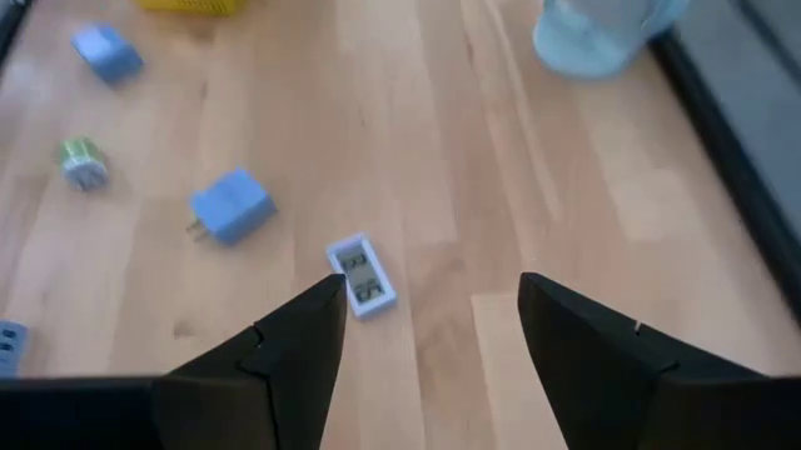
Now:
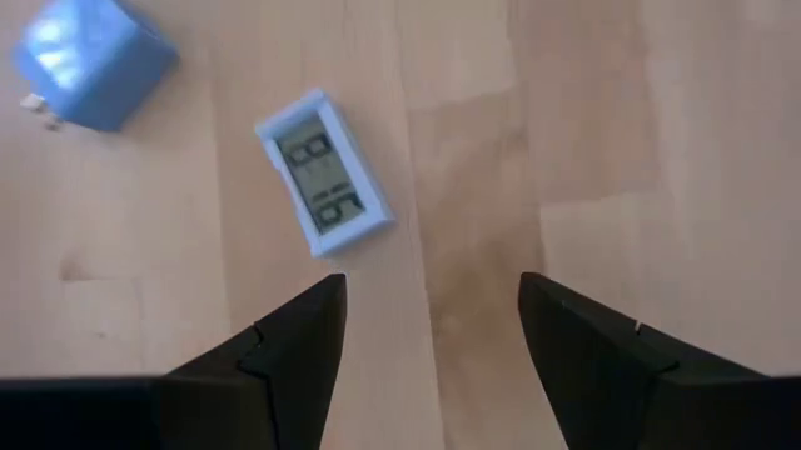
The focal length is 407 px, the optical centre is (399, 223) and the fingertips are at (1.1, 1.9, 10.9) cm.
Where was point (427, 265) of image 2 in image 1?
[415, 325]
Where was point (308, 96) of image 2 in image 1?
[355, 234]
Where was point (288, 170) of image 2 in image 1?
[342, 270]
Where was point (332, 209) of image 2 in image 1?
[366, 292]
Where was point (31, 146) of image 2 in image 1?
[177, 250]
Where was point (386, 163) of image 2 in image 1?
[393, 271]
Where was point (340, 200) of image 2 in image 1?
[370, 288]
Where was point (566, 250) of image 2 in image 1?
[485, 318]
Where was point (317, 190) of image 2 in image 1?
[358, 282]
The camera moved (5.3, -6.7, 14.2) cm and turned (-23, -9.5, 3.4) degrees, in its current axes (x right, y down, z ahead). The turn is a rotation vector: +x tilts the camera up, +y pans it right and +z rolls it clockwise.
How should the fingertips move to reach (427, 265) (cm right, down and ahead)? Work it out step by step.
Match in image 1: (415, 325)
Lens distortion: small
Corrected for the turn = (415, 325) rotated by (23, 9.5, -3.4) degrees = (485, 156)
Shift in y = 156 − 265 = -109 px
Pixels from centre = 156 − 223 = -67 px
Depth = (focal length × move down − pixels from centre × move ahead) / shift = (407 × (-6.7) − (-67) × 14.2) / (-109) = (-2726.9 − (-951.4)) / (-109) = -1775.5 / (-109) = 16.3 cm
Right of the camera = (x − centre x) × depth / focal length = (427 − 399) × 16.3 / 407 = 1.1 cm
Down from the camera = (y − centre y) × depth / focal length = (265 − 223) × 16.3 / 407 = 1.7 cm
From the fingertips = (right, down, depth) − fingertips = (1.1, 1.7, 16.3) − (1.1, 1.9, 10.9) = (0.0, -0.2, 5.4) cm
Is that point where the fingertips would close? no
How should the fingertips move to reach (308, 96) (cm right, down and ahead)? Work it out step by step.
Match in image 1: (355, 234)
Lens distortion: small
Corrected for the turn = (355, 234) rotated by (23, 9.5, -3.4) degrees = (418, 64)
Shift in x = 418 − 308 = 110 px
Pixels from centre = 418 − 399 = 19 px
Depth = (focal length × move right − pixels from centre × move ahead) / shift = (407 × 5.3 − 19 × 14.2) / 110 = (2157.1 − 269.8) / 110 = 1887.3 / 110 = 17.2 cm
Right of the camera = (x − centre x) × depth / focal length = (308 − 399) × 17.2 / 407 = -3.8 cm
Down from the camera = (y − centre y) × depth / focal length = (96 − 223) × 17.2 / 407 = -5.4 cm
From the fingertips = (right, down, depth) − fingertips = (-3.8, -5.4, 17.2) − (1.1, 1.9, 10.9) = (-4.9, -7.3, 6.3) cm
Is that point where the fingertips would close? no
